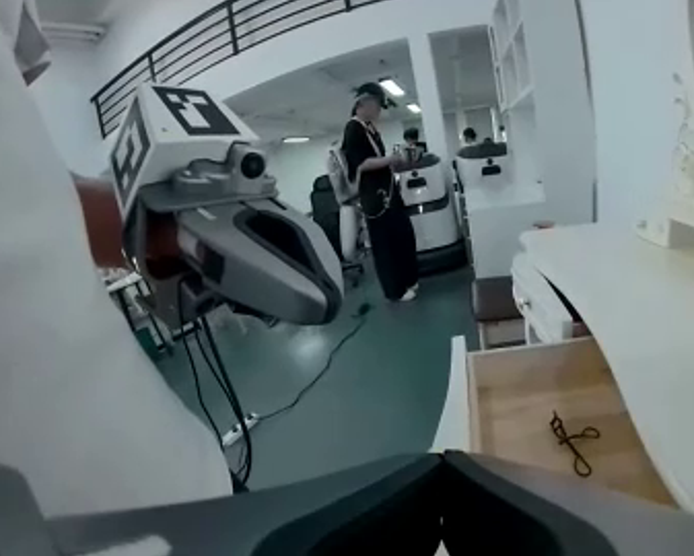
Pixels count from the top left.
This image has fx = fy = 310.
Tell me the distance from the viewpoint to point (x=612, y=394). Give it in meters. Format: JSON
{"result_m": 0.371}
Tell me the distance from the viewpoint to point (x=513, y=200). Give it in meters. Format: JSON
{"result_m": 1.459}
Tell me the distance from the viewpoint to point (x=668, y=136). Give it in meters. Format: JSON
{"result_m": 0.564}
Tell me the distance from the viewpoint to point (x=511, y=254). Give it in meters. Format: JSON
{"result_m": 1.438}
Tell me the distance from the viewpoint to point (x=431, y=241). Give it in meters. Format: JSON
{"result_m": 2.942}
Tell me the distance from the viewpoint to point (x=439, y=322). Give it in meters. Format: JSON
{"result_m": 2.080}
